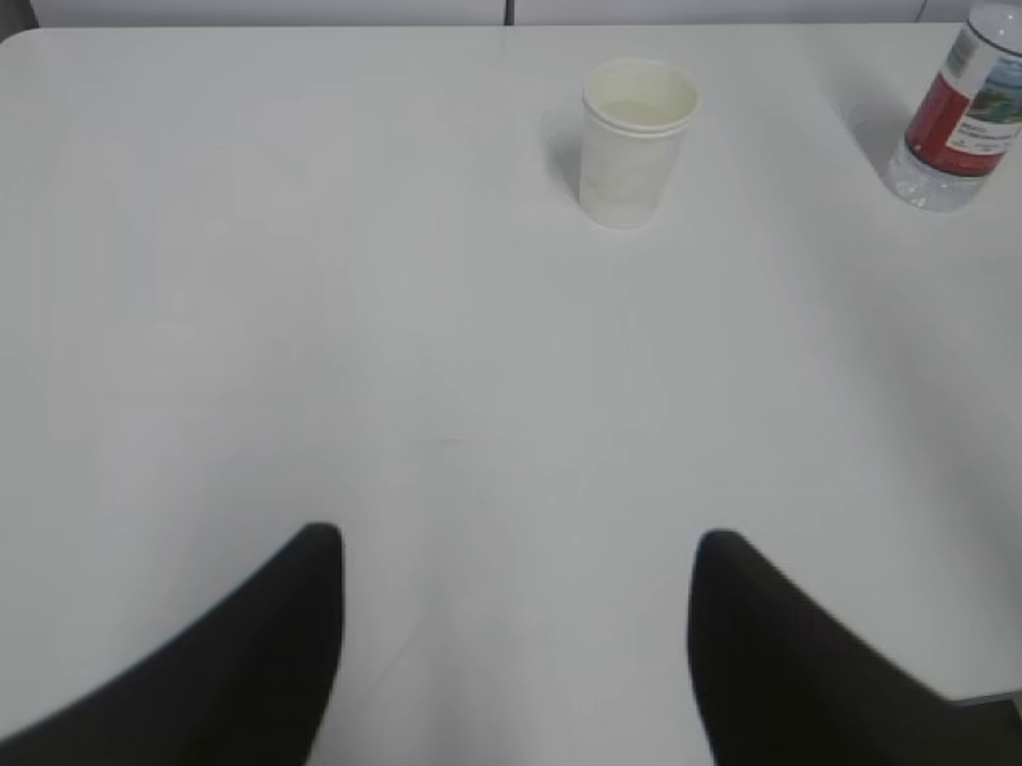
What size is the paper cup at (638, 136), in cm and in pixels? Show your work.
Physical span ≈ 10.2 cm
Endpoints: (635, 225), (641, 59)
Span in pixels = sqrt((641 - 635)^2 + (225 - 59)^2) = 166 px
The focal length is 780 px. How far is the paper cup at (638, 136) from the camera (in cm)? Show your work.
Distance = focal length * physical span / span in pixels = 780 * 10.2 / 166 = 47.9 cm
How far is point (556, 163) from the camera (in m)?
0.562
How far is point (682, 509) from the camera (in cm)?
38.8
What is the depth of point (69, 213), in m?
0.497
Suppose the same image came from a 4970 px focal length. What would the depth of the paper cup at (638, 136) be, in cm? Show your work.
Distance = focal length * physical span / span in pixels = 4970 * 10.2 / 166 = 305.4 cm
